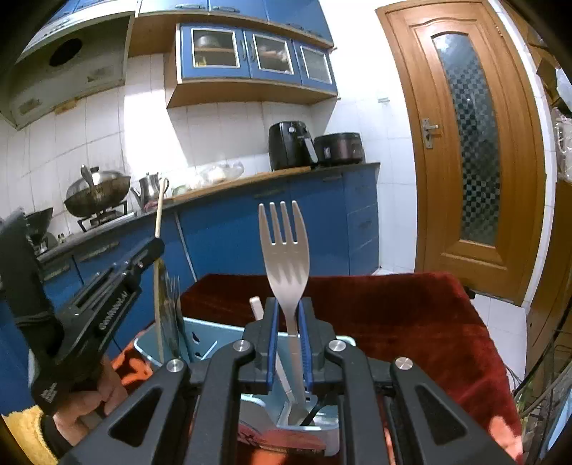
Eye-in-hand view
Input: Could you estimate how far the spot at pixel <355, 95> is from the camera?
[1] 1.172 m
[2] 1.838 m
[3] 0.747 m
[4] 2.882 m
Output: [1]
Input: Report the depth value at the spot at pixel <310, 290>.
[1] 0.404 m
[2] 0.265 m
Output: [1]
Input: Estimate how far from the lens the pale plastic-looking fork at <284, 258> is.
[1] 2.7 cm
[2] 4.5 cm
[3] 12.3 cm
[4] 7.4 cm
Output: [3]
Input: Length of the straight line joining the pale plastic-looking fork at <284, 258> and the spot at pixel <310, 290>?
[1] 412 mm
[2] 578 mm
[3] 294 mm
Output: [3]
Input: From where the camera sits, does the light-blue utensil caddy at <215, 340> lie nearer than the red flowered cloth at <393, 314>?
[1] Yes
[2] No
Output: [1]
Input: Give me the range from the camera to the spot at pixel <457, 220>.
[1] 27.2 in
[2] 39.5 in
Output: [2]
